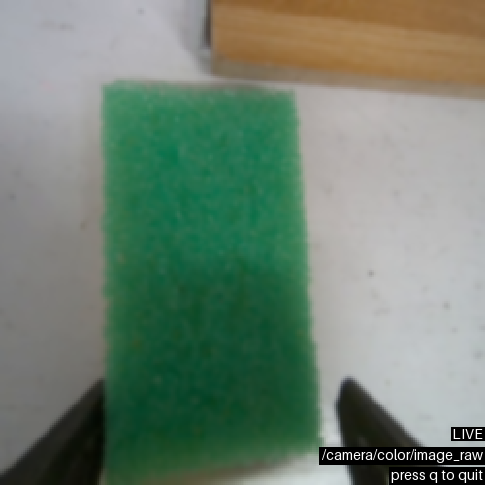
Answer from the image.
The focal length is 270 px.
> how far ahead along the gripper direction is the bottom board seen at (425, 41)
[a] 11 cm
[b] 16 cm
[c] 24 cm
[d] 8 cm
d
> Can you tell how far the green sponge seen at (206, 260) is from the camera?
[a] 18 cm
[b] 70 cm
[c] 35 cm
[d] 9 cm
d
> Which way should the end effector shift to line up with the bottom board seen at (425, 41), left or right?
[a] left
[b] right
b
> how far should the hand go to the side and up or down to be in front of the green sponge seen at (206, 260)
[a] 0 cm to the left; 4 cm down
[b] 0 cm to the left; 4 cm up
b
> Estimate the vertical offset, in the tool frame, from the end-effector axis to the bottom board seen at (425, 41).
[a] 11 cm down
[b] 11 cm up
b
